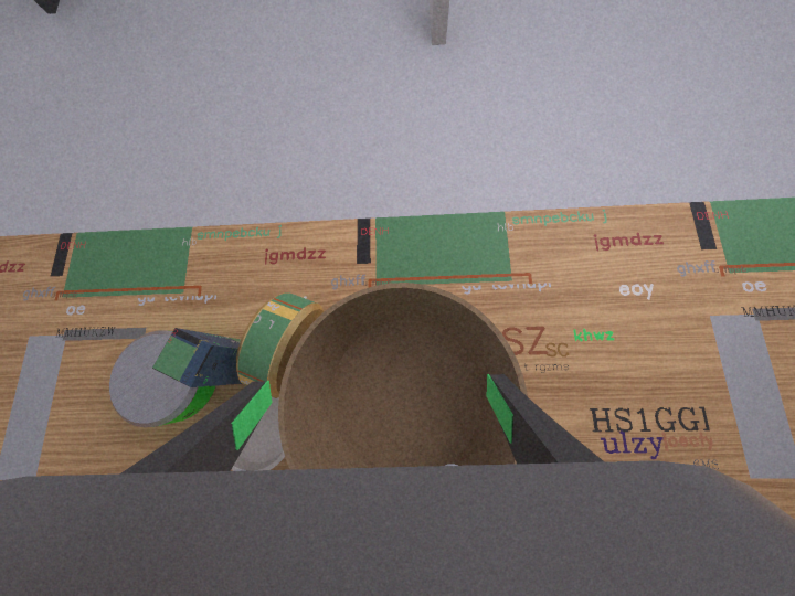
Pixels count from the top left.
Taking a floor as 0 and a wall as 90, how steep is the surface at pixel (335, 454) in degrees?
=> 78
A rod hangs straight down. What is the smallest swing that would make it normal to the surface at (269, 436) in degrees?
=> 0
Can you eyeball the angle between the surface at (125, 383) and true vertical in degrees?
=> 90
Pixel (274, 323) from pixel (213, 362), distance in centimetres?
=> 4.9
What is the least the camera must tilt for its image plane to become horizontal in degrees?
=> 14
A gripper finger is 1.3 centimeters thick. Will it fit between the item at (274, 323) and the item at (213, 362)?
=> nope
